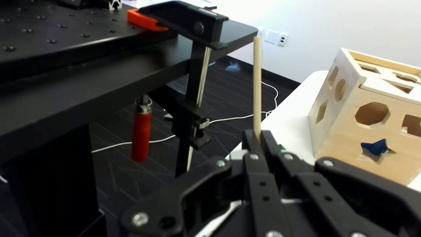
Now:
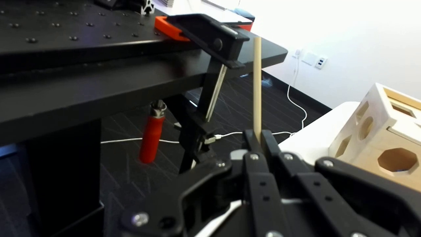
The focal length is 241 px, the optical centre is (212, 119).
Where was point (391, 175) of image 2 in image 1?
[368, 128]
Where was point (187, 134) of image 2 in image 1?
[180, 122]
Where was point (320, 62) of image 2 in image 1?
[282, 39]
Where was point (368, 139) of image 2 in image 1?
[344, 100]
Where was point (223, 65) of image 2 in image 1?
[207, 47]
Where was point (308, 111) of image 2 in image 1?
[279, 89]
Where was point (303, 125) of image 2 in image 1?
[276, 103]
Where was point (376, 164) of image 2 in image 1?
[354, 121]
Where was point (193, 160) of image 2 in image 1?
[190, 147]
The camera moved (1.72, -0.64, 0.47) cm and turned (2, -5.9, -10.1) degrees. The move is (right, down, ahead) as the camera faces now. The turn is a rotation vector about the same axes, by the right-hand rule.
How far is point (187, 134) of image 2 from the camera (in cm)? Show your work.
In image 1: (180, 122)
Lens distortion: small
Corrected for the turn = (180, 122) rotated by (-2, 5.9, 10.1) degrees = (204, 127)
Parallax in x = 204 - 187 = 17 px
Pixels from centre = 204 - 212 = -8 px
Depth = (focal length · move right - pixels from centre · move ahead) / parallax = (241 · 1.72 - (-8) · 0.47) / 17 = (414.52 - (-3.76)) / 17 = 418.28 / 17 = 24.6 cm
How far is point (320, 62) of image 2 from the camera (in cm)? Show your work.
In image 1: (282, 39)
Lens distortion: small
Corrected for the turn = (282, 39) rotated by (-2, 5.9, 10.1) degrees = (322, 61)
Parallax in x = 322 - 320 = 2 px, too small to triangulate
Depth by eye ≈ 274.8 cm
